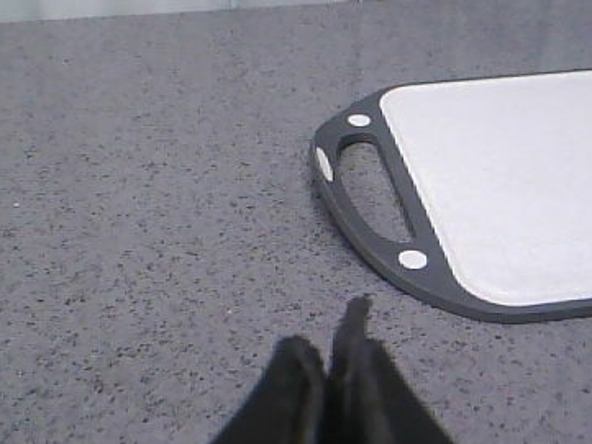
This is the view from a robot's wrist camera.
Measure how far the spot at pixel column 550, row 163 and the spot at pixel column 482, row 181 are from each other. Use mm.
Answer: 48
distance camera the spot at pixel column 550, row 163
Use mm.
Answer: 487
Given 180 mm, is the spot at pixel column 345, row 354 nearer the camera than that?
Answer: yep
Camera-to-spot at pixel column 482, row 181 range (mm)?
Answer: 473
